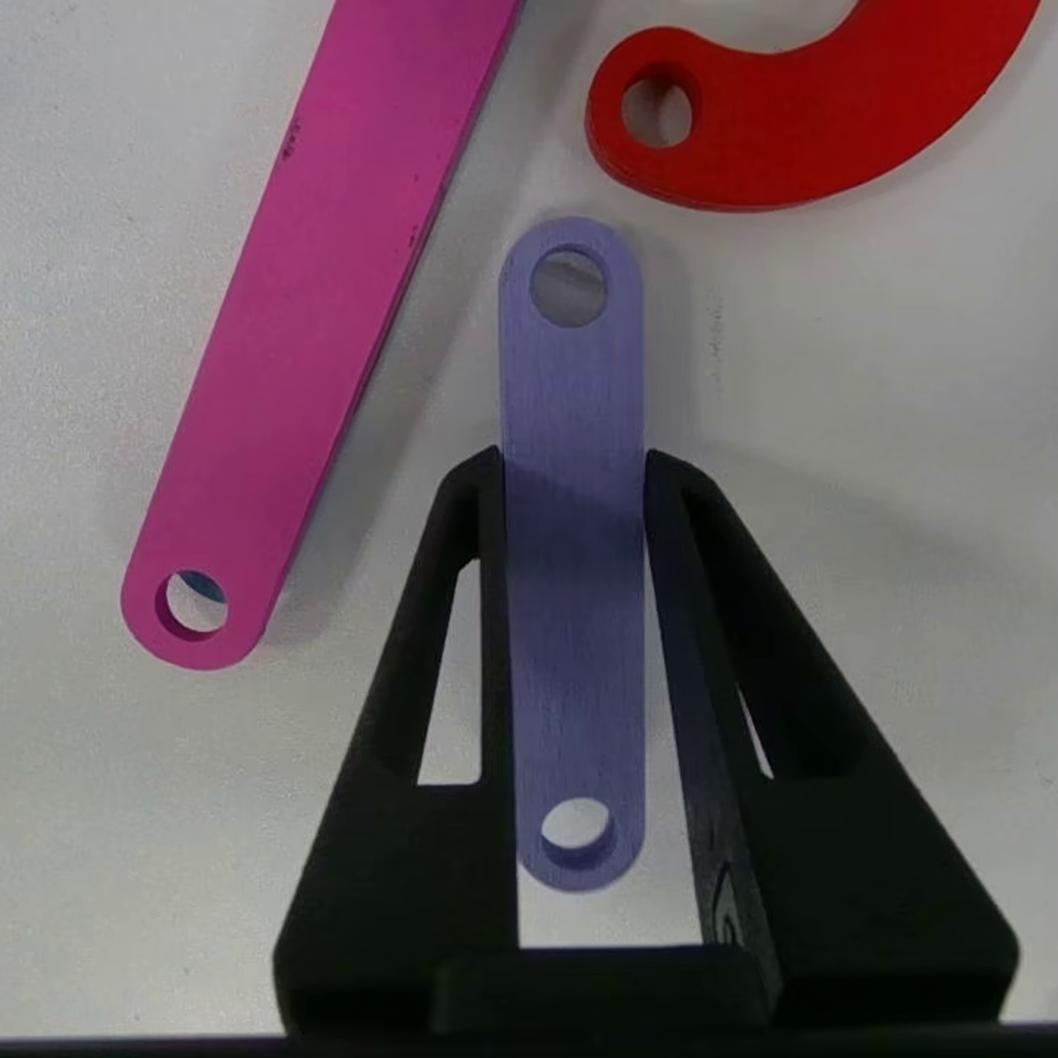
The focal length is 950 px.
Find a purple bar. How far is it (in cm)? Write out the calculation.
Pixel: (572, 441)
Endpoints: (572, 218), (572, 892)
Apparent size = 892 - 218 = 674 px
Real size ~ 8.9 cm
Depth = focal length * real size / apparent size = 950 * 8.9 / 674 = 12.5 cm
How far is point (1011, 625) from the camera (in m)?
0.13
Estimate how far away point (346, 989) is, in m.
0.06
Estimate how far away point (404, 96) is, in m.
0.11
